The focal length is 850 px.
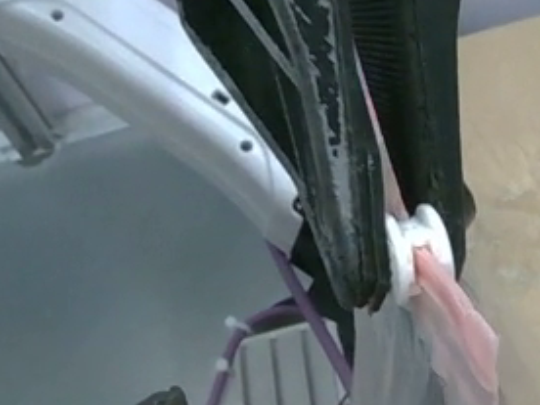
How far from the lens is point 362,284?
138mm

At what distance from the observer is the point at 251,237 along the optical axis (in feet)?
1.955

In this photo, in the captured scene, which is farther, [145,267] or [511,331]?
[145,267]

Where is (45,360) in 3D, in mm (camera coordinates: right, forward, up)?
(-146, 584, -105)

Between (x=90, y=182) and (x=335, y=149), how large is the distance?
22.44 inches

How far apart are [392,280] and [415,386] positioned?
18 millimetres

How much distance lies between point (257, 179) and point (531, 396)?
20.3 cm

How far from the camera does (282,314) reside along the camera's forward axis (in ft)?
1.786

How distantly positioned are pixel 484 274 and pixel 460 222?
15.73 inches

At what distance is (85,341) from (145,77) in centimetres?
23.6

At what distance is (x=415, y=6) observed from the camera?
13.3cm

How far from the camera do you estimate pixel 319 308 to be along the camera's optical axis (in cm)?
44.2

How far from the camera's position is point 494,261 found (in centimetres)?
53.0

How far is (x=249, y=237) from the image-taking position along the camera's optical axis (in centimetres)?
59.7

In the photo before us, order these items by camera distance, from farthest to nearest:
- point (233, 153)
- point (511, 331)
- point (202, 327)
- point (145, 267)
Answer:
point (145, 267)
point (202, 327)
point (511, 331)
point (233, 153)

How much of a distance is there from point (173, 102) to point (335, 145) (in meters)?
0.290

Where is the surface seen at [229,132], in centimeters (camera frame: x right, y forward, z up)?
(-1.8, 41.1, 3.3)

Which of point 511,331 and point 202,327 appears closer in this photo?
point 511,331

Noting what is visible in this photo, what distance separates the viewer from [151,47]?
420mm

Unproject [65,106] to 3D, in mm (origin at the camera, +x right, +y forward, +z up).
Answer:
(-163, 728, 77)

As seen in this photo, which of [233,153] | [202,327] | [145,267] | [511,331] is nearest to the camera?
[233,153]

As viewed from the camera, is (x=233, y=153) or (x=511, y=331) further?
(x=511, y=331)

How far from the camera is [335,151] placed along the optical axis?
0.133 meters
